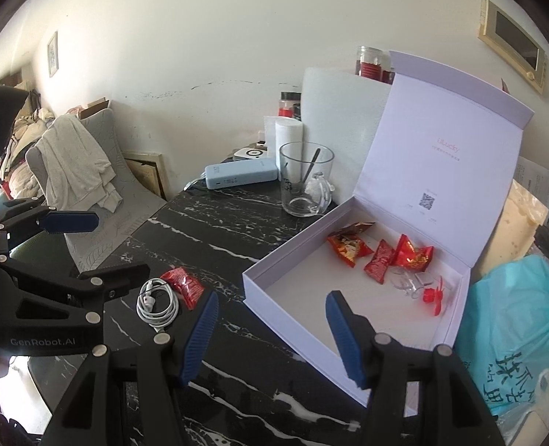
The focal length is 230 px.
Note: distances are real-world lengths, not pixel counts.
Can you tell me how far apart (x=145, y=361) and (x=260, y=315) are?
0.202m

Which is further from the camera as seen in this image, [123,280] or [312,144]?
[312,144]

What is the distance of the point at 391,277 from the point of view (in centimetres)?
28.7

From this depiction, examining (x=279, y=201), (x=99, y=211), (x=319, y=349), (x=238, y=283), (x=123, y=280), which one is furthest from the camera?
(x=99, y=211)

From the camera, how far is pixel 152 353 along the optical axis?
0.060m

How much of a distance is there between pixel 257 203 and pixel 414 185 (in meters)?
0.274

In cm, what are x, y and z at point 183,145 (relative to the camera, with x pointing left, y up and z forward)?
(34.6, 29.9, 78.3)

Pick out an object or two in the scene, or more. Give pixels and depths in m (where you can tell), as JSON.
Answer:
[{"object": "coiled white cable", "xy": [157, 303]}, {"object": "teal bag", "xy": [511, 329]}, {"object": "loose red snack packet", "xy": [182, 282], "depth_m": 0.270}, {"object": "small red propeller toy", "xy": [432, 296], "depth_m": 0.241}, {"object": "white box", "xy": [291, 292], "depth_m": 0.273}]

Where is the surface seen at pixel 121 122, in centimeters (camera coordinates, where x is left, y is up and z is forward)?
(74.6, 50.4, 84.6)

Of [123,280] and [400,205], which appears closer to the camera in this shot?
[123,280]

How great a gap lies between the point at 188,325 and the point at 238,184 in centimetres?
40.7

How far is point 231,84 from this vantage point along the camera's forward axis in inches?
22.68

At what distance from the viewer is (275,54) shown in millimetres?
480

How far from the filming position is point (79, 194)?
0.630 metres

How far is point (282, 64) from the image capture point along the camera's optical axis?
49.1 cm

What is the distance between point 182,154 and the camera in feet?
2.666

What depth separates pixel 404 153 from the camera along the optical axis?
28.2cm

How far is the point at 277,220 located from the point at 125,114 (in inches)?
37.79
